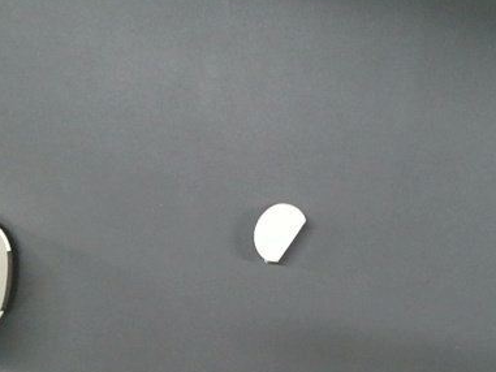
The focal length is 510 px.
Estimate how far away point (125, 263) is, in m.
0.571
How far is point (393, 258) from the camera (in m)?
0.561
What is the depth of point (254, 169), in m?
0.551
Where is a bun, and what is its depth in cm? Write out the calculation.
Pixel: (276, 232)
Endpoints: (259, 255), (292, 206)
Span in pixels = √((292 - 259)² + (255 - 206)²) = 59 px
Actual span ≈ 6.5 cm
Depth = focal length × actual span / span in pixels = 510 × 6.5 / 59 = 56.2 cm
